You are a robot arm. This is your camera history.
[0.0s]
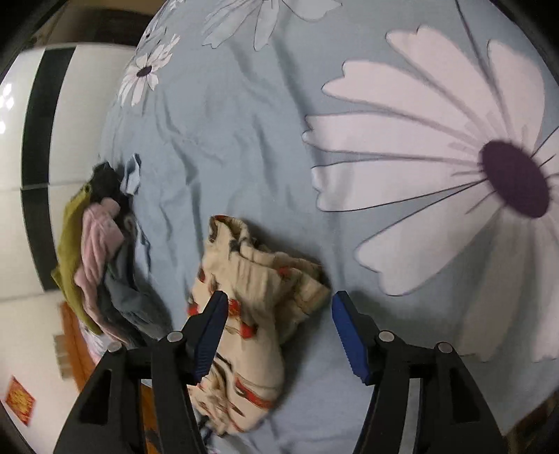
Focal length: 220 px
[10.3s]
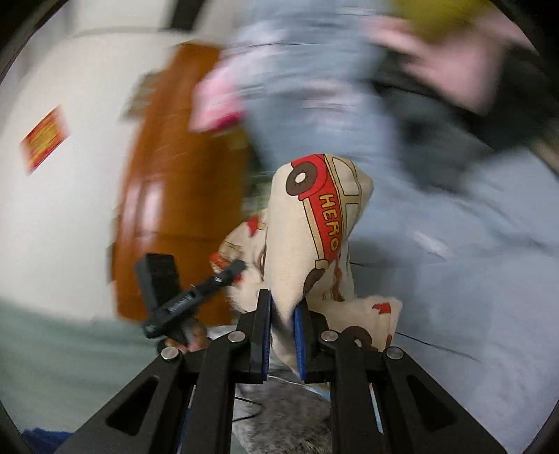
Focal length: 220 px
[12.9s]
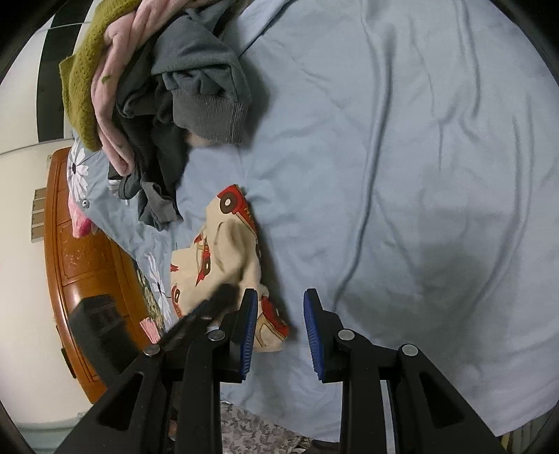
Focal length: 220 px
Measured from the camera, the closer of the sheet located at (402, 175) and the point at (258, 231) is the sheet located at (402, 175).
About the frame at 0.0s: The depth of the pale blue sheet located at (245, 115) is 6.4 inches.
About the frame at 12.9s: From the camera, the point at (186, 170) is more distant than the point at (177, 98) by 5.3 inches.
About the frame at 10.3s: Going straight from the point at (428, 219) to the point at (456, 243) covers 2.5 inches.
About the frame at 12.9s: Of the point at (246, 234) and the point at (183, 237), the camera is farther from the point at (183, 237).
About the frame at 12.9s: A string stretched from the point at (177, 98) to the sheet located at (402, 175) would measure 8.7 inches.
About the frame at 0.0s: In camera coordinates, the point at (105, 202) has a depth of 13.3 inches.
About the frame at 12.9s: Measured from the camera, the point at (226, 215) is 8.4 inches away.
